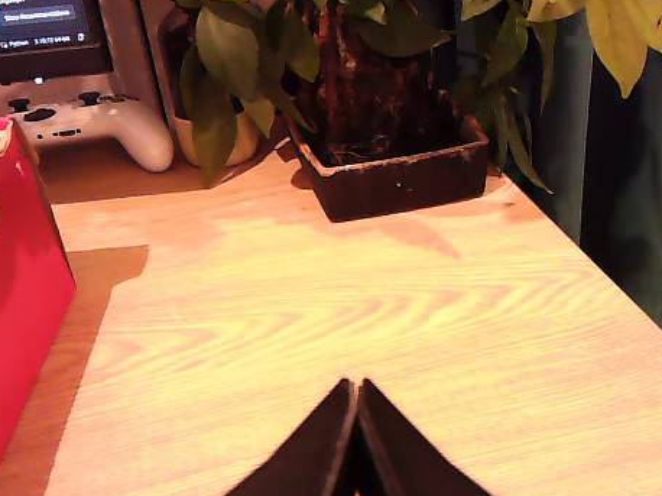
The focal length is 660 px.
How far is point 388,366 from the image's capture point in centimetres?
32.9

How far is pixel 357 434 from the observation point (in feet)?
0.36

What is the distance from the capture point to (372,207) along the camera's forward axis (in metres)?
0.46

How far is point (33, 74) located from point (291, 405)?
0.27m

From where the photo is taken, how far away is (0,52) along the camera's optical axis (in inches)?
16.26

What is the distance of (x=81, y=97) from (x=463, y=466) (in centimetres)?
45.6

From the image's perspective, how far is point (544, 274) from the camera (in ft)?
1.27

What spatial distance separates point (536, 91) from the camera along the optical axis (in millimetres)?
531

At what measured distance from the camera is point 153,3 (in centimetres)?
52.0

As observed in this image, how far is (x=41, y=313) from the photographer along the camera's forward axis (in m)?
0.35

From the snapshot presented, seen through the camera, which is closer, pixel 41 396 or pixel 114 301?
pixel 41 396

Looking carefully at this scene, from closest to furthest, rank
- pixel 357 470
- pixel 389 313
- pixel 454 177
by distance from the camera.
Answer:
pixel 357 470, pixel 389 313, pixel 454 177

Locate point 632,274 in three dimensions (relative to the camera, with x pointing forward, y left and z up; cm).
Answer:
(69.8, -32.2, -2.8)

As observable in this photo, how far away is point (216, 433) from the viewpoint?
30.2cm

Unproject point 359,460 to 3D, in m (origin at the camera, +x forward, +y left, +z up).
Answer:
(0.113, -0.005, -0.037)

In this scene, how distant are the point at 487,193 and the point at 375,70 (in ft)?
0.41

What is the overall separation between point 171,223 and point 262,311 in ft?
0.45

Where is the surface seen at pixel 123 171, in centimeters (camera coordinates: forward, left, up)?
(56.5, 17.6, 6.5)

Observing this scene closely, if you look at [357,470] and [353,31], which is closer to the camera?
[357,470]

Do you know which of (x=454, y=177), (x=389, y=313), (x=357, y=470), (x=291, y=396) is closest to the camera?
(x=357, y=470)

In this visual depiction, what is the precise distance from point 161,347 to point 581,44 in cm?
42.9

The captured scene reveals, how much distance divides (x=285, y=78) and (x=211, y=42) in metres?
0.08

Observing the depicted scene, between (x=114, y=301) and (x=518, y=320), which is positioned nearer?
(x=518, y=320)
